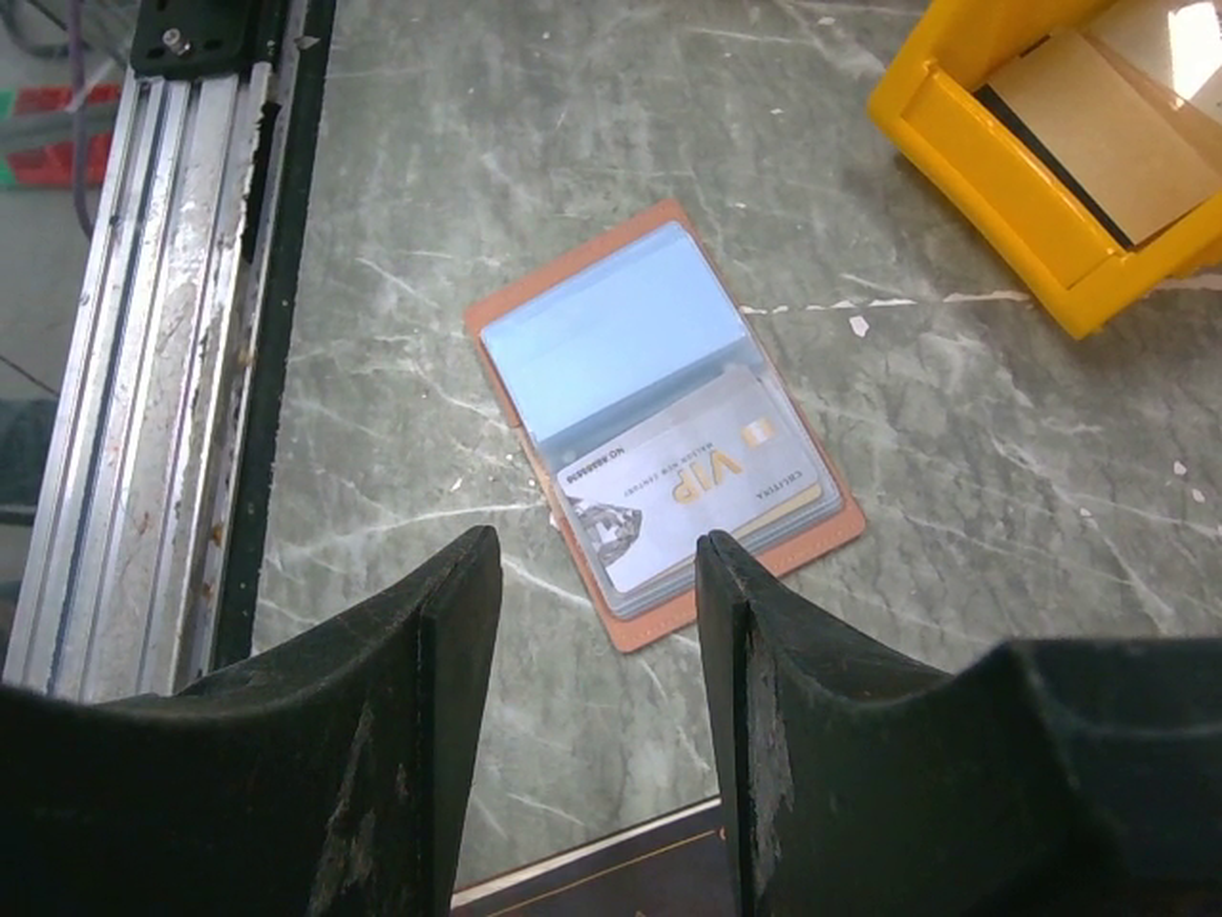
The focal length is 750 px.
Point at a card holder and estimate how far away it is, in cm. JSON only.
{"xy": [663, 434], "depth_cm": 28.9}
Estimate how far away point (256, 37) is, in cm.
39.3
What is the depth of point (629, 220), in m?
0.320
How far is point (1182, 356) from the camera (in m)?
0.269
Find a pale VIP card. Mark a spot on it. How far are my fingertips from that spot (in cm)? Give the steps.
Where the fingertips would meet: at (609, 538), depth ≈ 14.9 cm
Pale VIP card: at (715, 459), depth ≈ 28.3 cm
Ahead = object depth − fingertip depth = 28.3 − 14.9 = 13.4 cm
Right of the fingertips ≈ 3.7 cm
Down from the fingertips ≈ -1.4 cm
Straight-line distance = √(ahead² + right² + down²) = √(13.4² + 3.7² + (-1.4)²) = 14.0 cm
